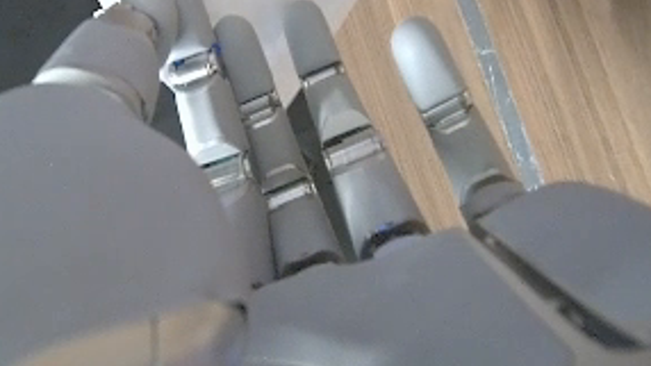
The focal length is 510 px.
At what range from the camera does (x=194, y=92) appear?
0.132 metres

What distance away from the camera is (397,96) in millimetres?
426

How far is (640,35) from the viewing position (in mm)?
198

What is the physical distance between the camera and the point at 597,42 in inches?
8.53

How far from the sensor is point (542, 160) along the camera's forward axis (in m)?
0.281

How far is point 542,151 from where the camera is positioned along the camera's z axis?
0.911 feet

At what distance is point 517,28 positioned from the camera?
25.7 cm

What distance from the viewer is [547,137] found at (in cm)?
27.0

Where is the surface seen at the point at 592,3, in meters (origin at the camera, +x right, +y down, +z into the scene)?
(0.100, -0.065, 0.211)

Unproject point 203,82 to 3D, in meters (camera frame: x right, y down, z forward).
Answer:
(-0.034, -0.025, 0.132)

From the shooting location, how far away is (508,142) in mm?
301
